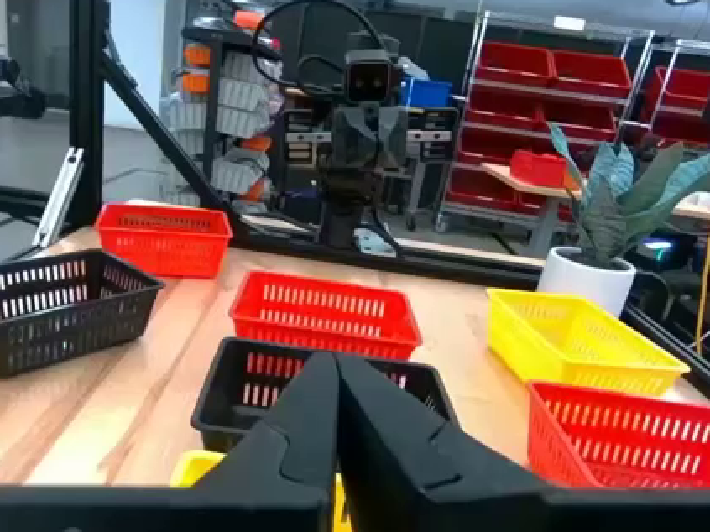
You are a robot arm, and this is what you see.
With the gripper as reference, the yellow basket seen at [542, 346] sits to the right.
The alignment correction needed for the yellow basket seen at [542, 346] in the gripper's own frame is 20.7 cm to the right and 15.1 cm down.
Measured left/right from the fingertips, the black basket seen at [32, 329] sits 19.0 cm to the left.
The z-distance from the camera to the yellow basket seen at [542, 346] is 44.6 cm.
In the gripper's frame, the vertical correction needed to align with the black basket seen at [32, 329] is 11.5 cm down.
